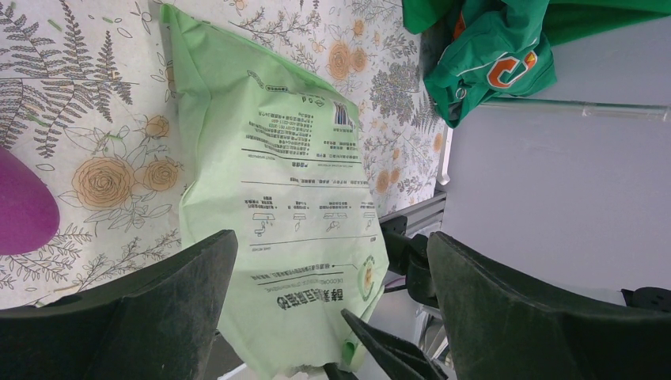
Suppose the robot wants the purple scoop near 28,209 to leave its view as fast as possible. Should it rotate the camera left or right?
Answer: right
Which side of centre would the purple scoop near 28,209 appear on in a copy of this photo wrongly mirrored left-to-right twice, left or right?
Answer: left
